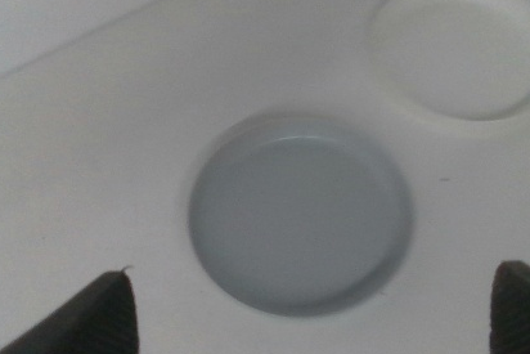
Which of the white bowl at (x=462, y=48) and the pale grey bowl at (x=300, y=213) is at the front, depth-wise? the pale grey bowl
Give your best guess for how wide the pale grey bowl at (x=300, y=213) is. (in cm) 19.0 cm
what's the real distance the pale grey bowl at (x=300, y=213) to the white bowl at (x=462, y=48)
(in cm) 25.8 cm
